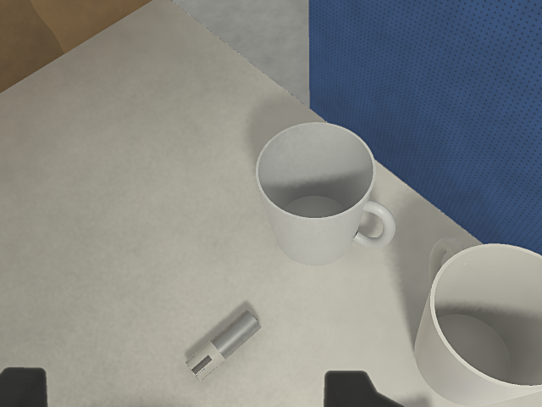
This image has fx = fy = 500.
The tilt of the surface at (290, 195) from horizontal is 85 degrees.
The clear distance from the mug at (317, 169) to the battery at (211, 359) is 67 millimeters.
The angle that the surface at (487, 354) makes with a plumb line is 90 degrees.
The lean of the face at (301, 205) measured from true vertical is 90 degrees.
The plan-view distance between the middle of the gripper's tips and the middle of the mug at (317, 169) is 221 millimeters.
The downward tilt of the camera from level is 59 degrees.
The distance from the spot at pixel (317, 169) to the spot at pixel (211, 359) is 199 millimeters.
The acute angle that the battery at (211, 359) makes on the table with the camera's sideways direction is 42 degrees.
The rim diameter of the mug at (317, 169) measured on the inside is 92 millimeters.
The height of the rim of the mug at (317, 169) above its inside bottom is 103 millimeters.
